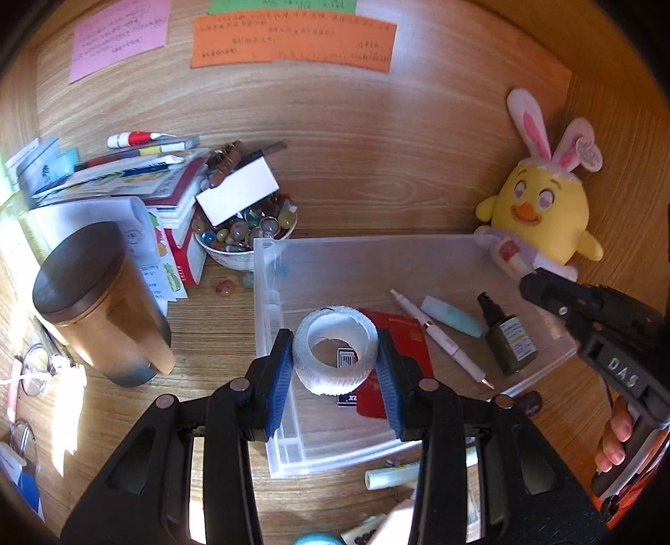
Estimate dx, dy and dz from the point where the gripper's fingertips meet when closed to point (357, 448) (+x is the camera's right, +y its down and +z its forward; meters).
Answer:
(0.017, 0.096, 0.026)

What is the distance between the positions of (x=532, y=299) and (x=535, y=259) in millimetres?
148

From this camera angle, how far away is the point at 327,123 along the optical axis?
0.817 ft

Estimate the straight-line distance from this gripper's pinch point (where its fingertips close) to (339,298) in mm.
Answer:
126

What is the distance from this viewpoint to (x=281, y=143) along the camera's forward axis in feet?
0.836

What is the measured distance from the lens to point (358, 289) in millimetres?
257

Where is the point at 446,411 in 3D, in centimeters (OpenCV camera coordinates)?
(3.3, 4.2, 6.3)

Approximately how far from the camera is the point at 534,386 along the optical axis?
194 mm

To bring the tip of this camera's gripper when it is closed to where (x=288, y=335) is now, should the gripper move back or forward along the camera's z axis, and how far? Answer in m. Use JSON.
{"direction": "back", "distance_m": 0.019}

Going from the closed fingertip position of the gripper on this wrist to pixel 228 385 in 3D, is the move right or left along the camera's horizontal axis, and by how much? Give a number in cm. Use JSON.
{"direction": "left", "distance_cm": 3.6}

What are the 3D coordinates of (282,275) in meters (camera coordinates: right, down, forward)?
(-0.046, 0.004, 0.222)

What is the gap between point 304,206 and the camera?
1.033 ft

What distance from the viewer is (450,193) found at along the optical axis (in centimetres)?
34.0

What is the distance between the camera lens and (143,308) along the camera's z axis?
0.144 meters

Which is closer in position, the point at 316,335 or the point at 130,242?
the point at 316,335

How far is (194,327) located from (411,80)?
13.58 inches

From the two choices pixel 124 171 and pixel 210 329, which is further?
pixel 210 329

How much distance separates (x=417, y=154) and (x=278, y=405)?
31.3 cm

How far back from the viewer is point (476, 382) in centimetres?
19.8

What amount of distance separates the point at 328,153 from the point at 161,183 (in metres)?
0.189

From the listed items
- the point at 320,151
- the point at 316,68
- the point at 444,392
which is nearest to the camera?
the point at 444,392

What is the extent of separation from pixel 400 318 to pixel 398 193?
190 millimetres

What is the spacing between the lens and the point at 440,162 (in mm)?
301

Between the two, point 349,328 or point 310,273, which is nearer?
point 349,328

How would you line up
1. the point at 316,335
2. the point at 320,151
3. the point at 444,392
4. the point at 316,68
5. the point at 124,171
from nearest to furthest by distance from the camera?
the point at 444,392, the point at 316,335, the point at 124,171, the point at 316,68, the point at 320,151

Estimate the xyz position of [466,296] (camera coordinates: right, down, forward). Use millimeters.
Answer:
(157, 30, 279)

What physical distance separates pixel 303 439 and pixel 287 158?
0.905 feet
